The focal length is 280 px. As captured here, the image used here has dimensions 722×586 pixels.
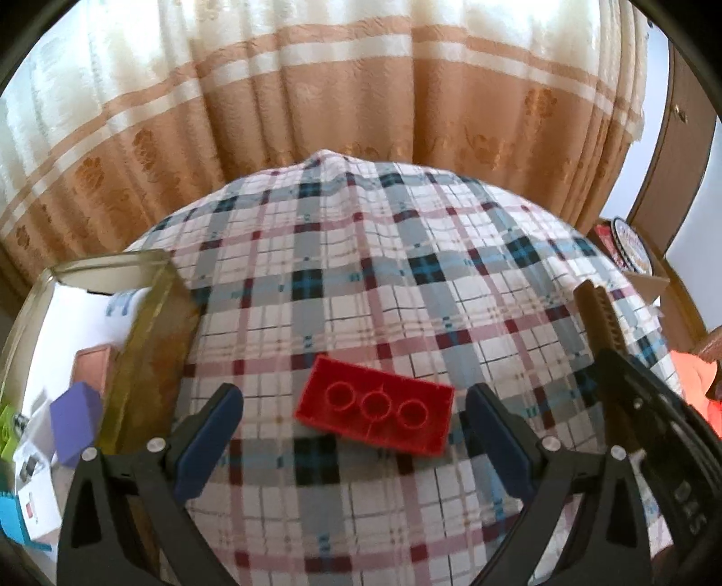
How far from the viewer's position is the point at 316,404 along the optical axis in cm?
11.2

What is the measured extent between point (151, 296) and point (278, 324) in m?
0.077

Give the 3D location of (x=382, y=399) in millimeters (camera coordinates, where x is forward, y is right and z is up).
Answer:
(111, 13, -38)

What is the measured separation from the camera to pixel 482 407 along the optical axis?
0.091 m

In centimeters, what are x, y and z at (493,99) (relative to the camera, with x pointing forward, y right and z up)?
(36.0, 26.8, 39.6)

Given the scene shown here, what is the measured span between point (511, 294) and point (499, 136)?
0.475 m

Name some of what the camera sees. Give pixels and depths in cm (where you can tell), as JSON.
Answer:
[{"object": "purple block", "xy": [75, 420]}, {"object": "plaid cloth", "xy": [362, 280], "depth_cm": 17.5}, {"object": "red brick", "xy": [373, 408], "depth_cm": 11.0}, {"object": "clear box", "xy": [149, 316]}]

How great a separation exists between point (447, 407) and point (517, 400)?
51mm

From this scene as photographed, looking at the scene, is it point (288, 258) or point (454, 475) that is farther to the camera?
point (288, 258)

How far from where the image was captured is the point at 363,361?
0.473ft

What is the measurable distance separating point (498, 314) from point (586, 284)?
0.060 meters

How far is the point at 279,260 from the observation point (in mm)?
190

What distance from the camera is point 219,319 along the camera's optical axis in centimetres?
16.6

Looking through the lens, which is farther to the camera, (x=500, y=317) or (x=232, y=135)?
(x=232, y=135)

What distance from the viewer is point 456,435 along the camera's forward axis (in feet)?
0.383

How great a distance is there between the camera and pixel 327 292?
0.173m

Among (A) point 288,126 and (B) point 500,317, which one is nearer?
(B) point 500,317

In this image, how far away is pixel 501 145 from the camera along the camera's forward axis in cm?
44.3
